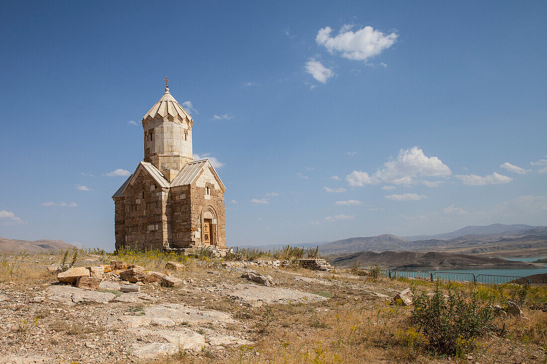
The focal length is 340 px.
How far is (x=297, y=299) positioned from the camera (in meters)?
9.26

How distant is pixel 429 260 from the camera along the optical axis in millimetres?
48500

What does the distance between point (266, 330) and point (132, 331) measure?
2356 millimetres

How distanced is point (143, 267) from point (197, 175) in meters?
7.05

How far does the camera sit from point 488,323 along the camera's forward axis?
627 cm

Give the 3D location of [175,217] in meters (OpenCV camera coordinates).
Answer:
(-4.96, 1.82, 17.00)

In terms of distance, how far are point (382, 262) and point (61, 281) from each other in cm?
5226

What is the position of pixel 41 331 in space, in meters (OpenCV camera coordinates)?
(-3.58, 2.30, 5.16)

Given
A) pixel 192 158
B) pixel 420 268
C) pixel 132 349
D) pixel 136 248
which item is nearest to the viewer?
pixel 132 349

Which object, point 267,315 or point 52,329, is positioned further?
point 267,315

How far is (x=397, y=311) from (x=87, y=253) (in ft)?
46.4

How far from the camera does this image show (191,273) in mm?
11359

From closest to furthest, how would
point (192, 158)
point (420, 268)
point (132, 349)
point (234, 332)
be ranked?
point (132, 349), point (234, 332), point (192, 158), point (420, 268)

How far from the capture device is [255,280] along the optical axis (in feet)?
35.7

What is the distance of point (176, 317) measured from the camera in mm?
6480

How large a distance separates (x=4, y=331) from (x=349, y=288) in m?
9.40

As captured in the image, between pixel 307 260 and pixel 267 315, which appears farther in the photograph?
pixel 307 260

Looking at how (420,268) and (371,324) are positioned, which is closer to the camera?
(371,324)

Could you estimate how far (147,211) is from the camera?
17.5 metres

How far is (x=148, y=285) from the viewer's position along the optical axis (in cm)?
903

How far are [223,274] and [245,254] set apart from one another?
5.12 metres

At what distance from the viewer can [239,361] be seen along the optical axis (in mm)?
4617

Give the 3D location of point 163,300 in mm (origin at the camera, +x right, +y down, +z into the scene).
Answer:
(-2567, 2758, 7809)
